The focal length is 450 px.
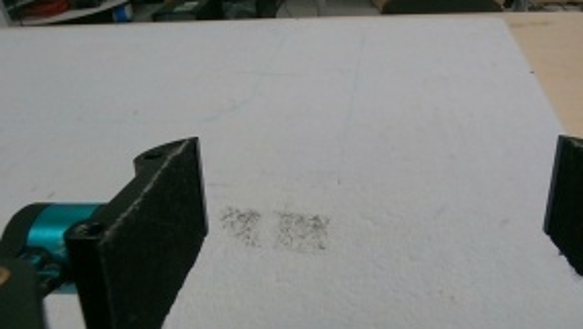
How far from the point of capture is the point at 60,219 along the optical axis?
0.079m

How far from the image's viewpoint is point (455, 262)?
0.584 feet

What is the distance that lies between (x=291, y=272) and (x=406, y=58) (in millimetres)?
226

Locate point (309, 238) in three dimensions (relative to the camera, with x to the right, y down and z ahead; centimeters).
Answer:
(0.9, 3.3, 19.9)

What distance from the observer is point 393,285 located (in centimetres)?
17.4

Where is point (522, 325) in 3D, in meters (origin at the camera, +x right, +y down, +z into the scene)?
(0.082, 0.057, 0.152)

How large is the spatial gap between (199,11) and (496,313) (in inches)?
65.43

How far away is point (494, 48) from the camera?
345 mm

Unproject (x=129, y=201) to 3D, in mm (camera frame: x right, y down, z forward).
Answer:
(-26, 6, 76)

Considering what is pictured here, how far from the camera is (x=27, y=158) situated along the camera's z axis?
0.918 feet

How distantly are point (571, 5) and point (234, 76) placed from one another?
2763 mm

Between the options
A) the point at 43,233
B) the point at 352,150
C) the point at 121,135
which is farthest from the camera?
the point at 121,135

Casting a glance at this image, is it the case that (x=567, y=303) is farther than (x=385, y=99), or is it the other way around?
(x=385, y=99)

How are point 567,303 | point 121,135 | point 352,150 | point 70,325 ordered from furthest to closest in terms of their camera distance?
point 121,135, point 352,150, point 70,325, point 567,303

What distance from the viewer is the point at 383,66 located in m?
0.336

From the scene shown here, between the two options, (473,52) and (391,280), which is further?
(473,52)

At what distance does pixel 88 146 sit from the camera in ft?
0.929

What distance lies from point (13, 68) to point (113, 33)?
3.94 inches

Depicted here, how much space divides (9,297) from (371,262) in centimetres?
14.5

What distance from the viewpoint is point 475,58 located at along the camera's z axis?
33.4 centimetres

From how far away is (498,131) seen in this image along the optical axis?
24.9cm

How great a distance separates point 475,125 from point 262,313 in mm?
168

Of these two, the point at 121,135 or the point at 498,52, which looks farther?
the point at 498,52
